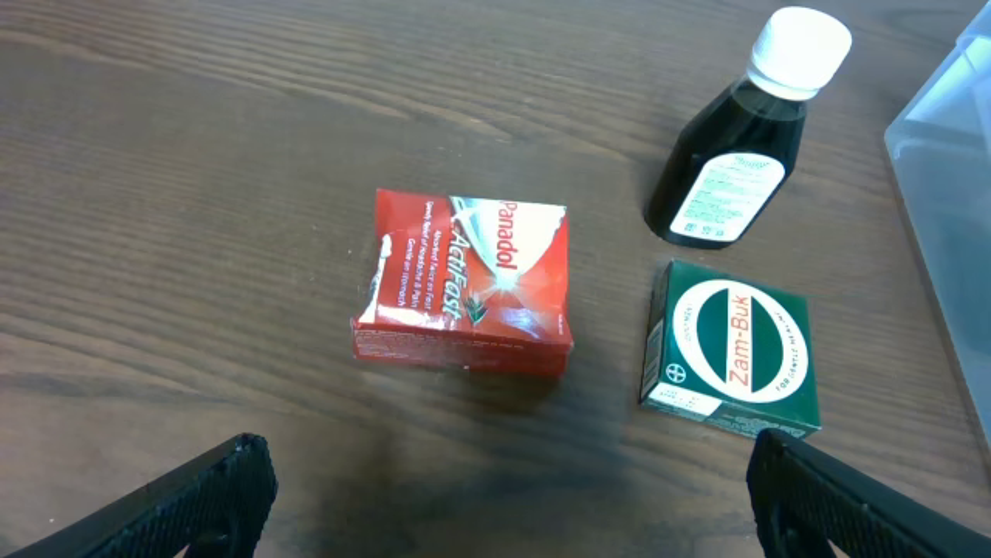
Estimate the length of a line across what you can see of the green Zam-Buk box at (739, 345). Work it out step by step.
Real span ≈ 6.3 cm
Endpoints: (717, 425), (757, 285)
Span in pixels = √((757 − 717)² + (425 − 285)²) = 146 px
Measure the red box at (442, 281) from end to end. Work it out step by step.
Real span ≈ 7.6 cm
Endpoints: (374, 275), (566, 292)
Span in pixels = √((566 − 374)² + (292 − 275)²) = 193 px
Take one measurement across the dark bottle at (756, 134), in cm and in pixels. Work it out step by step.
Real span ≈ 4.4 cm
Endpoints: (713, 101), (794, 164)
Span in pixels = √((794 − 713)² + (164 − 101)²) = 103 px
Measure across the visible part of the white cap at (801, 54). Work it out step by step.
Real span ≈ 2.9 cm
Endpoints: (763, 32), (832, 73)
Span in pixels = √((832 − 763)² + (73 − 32)²) = 80 px
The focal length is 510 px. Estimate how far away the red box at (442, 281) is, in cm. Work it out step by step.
Depth = focal length × real span ÷ span in pixels = 510 × 7.6 ÷ 193 = 20.1 cm
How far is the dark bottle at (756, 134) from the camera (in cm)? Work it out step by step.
Depth = focal length × real span ÷ span in pixels = 510 × 4.4 ÷ 103 = 21.8 cm
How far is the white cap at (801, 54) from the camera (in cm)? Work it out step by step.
Depth = focal length × real span ÷ span in pixels = 510 × 2.9 ÷ 80 = 18.5 cm
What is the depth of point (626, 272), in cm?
24.9
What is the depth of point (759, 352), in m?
0.201
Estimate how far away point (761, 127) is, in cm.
20.0
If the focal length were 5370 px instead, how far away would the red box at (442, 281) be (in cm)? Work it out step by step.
Depth = focal length × real span ÷ span in pixels = 5370 × 7.6 ÷ 193 = 211.5 cm
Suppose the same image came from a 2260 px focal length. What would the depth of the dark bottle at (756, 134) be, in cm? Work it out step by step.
Depth = focal length × real span ÷ span in pixels = 2260 × 4.4 ÷ 103 = 96.5 cm
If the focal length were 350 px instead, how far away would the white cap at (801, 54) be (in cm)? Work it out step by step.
Depth = focal length × real span ÷ span in pixels = 350 × 2.9 ÷ 80 = 12.7 cm
